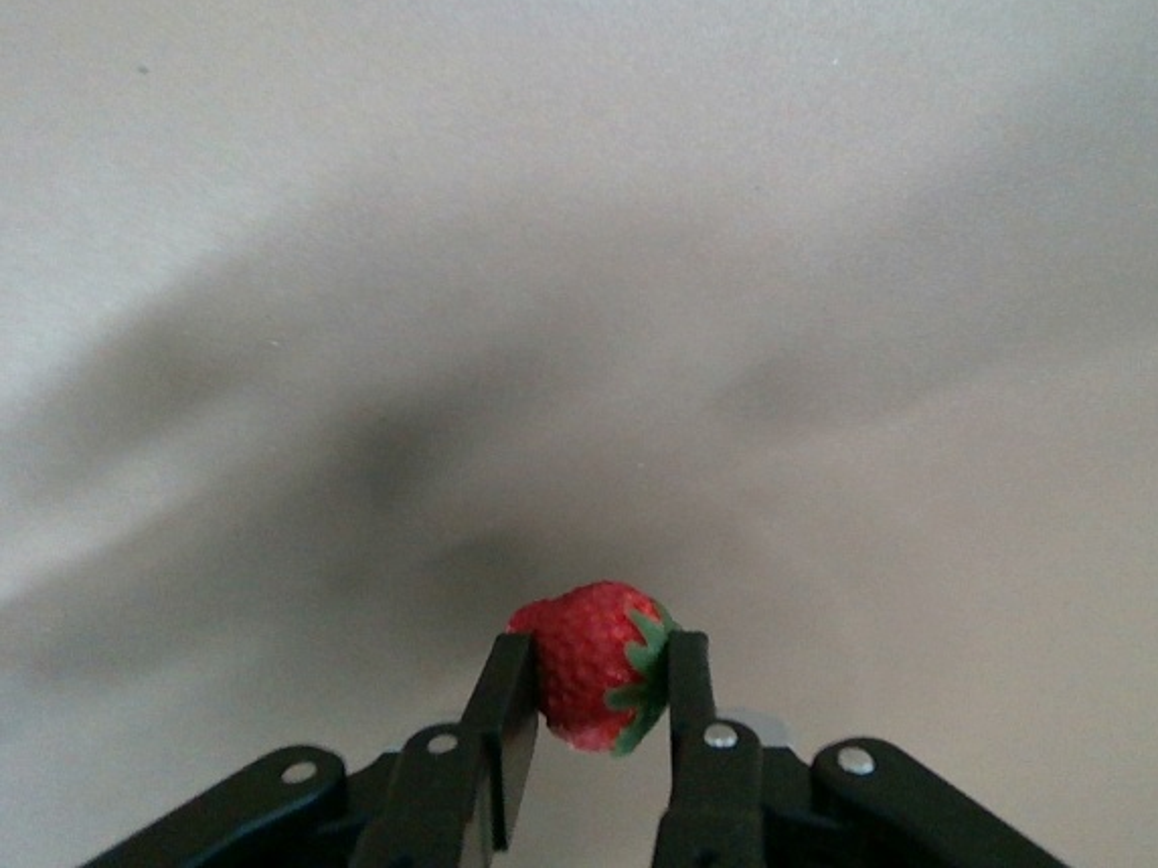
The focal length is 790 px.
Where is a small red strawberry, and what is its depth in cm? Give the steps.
Location: (600, 634)
Edge pixels: (577, 589), (638, 741)
Span in the image = √((638 − 577)² + (741 − 589)²) = 164 px
Physical span ≈ 3.2 cm
Depth = focal length × physical span / span in the image = 790 × 3.2 / 164 = 15.4 cm
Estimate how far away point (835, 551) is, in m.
0.270
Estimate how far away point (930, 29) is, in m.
0.214
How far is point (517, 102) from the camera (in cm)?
21.8
